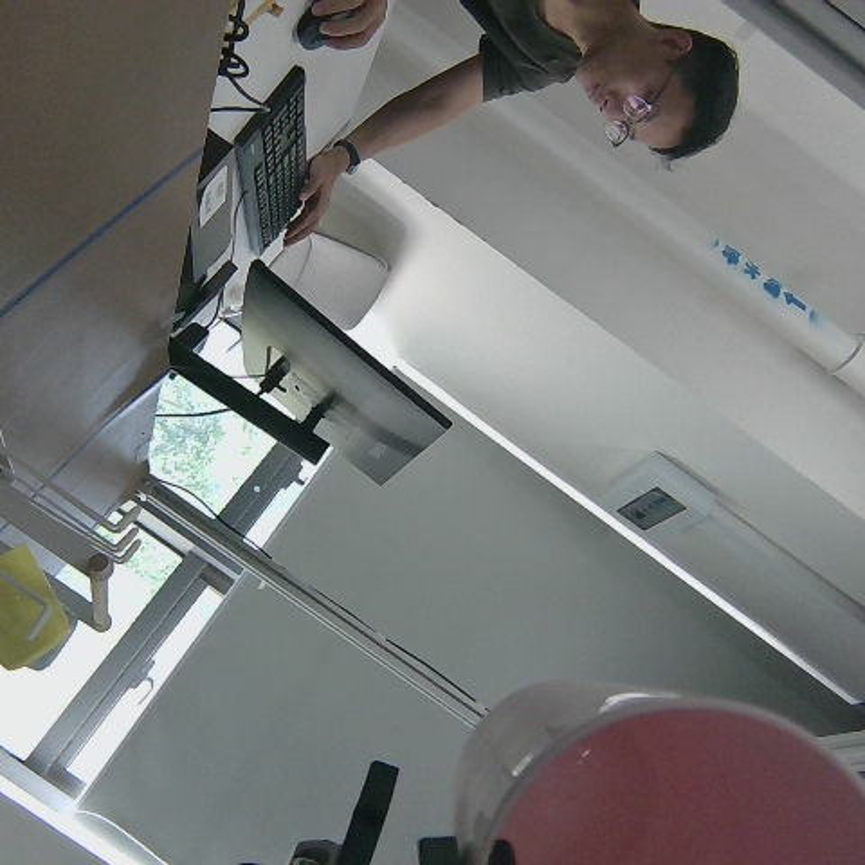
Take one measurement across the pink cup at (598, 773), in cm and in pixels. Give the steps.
True span: about 9.2 cm
Edges: (458, 773), (851, 773)
Span in the image = 851 - 458 = 393 px
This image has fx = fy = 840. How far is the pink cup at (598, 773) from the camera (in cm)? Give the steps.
Distance from the camera = focal length * true span / span in the image = 840 * 9.2 / 393 = 19.7 cm
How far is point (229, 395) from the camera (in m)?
1.239
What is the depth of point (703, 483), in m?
2.617
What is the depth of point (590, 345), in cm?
242.8
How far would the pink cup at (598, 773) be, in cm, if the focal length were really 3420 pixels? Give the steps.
Distance from the camera = focal length * true span / span in the image = 3420 * 9.2 / 393 = 80.1 cm
